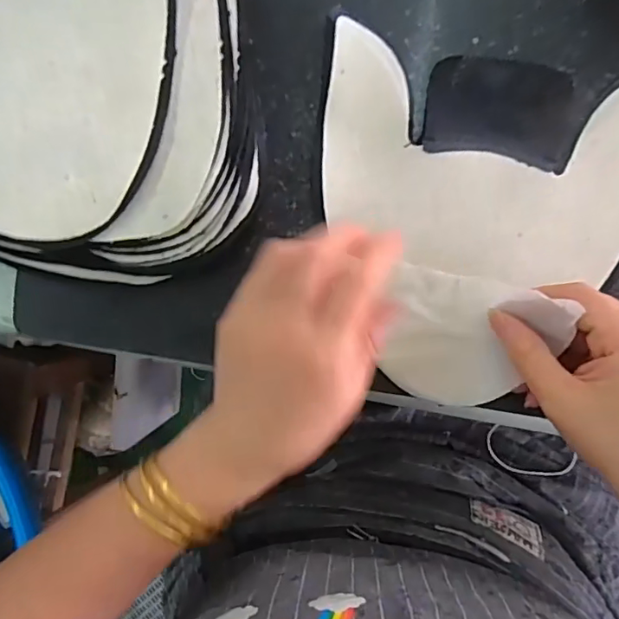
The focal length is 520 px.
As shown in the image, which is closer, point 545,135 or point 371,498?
point 545,135

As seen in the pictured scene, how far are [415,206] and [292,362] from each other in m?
0.131

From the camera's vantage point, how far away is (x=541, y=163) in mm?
302

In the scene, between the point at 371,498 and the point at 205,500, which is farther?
the point at 371,498

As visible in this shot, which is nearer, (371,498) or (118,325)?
(118,325)

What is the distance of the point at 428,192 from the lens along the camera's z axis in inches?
11.95

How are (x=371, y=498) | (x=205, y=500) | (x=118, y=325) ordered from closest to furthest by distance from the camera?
(x=205, y=500) < (x=118, y=325) < (x=371, y=498)

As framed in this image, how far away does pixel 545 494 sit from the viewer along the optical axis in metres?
0.386

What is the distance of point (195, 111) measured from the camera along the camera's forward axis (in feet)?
0.888

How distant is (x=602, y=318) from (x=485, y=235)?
0.080 meters

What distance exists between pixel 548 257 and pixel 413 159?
3.71 inches

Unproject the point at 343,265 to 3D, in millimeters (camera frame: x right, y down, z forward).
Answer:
(15, -19, 232)

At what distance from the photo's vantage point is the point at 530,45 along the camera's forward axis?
0.305 meters

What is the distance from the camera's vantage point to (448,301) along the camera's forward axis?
0.303 meters

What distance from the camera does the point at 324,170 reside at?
0.996 ft

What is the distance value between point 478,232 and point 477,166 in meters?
0.037

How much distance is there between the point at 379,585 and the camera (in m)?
0.235

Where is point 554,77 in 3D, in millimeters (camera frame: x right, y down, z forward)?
(136, -129, 303)

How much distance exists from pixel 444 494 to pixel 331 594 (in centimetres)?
17.6

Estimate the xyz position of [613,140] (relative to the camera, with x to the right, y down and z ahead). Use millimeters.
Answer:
(169, -93, 302)

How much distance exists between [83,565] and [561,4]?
0.406 m

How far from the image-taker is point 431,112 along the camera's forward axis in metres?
0.303

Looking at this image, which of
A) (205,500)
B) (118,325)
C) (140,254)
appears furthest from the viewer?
(118,325)
